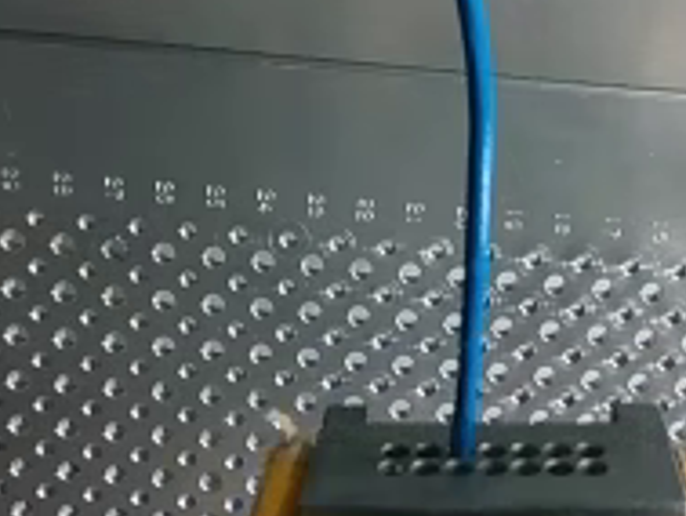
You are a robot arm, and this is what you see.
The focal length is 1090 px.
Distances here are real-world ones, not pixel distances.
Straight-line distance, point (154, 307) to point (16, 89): ninety-eight millimetres.
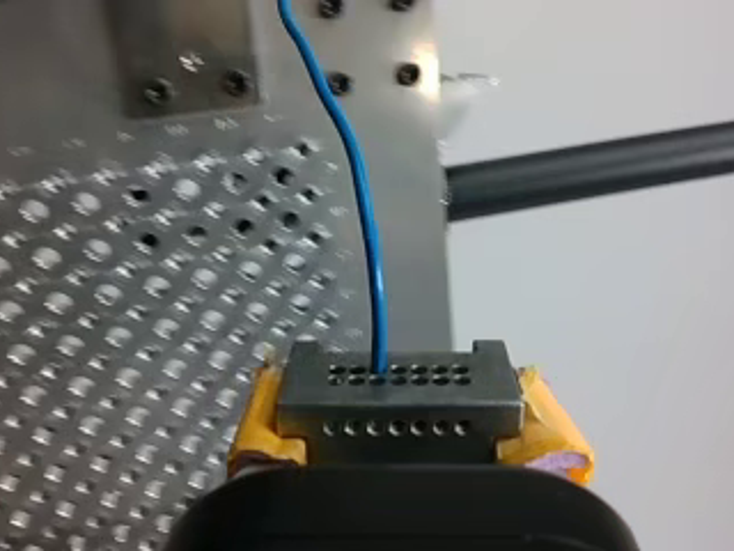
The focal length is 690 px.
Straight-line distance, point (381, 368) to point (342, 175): one hundred ninety-three millimetres.
